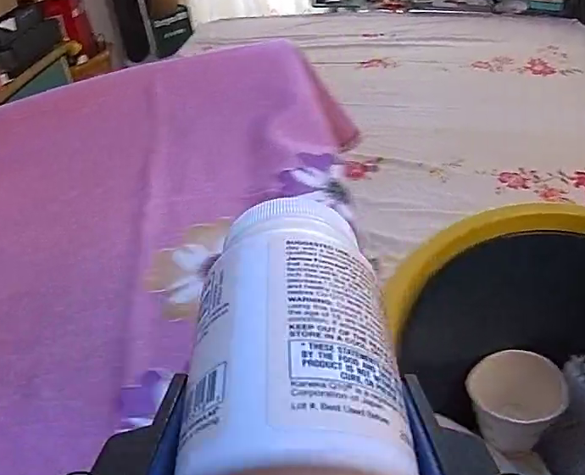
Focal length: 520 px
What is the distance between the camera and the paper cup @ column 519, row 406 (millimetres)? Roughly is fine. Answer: 361
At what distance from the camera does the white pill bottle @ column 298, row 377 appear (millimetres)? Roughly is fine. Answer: 88
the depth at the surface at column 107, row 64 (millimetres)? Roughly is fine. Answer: 2223
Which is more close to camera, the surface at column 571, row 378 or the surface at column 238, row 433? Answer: surface at column 238, row 433
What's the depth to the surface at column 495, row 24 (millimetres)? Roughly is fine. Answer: 1975
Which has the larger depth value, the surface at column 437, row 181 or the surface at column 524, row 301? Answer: surface at column 437, row 181
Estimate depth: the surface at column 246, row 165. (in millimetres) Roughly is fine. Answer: 317
